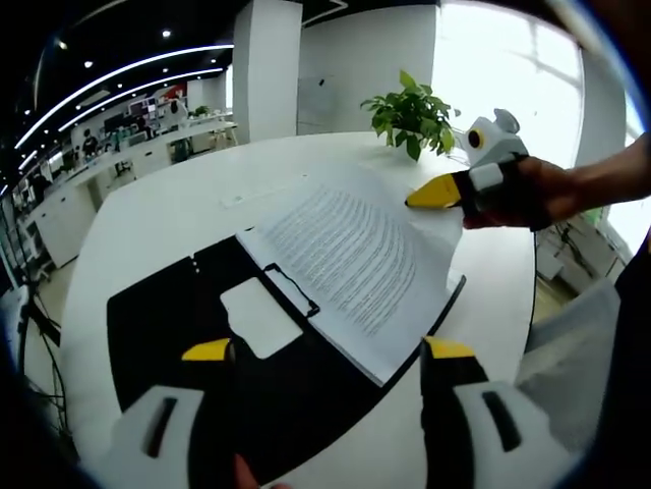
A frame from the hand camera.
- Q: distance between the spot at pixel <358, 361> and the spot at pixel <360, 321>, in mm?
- 47 millimetres
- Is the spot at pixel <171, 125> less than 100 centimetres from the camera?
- no
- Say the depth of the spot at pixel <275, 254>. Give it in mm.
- 297 millimetres
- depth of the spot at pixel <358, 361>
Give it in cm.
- 18.6 centimetres
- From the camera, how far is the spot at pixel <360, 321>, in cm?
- 22.1 centimetres
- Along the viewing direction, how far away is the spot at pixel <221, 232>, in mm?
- 348 millimetres
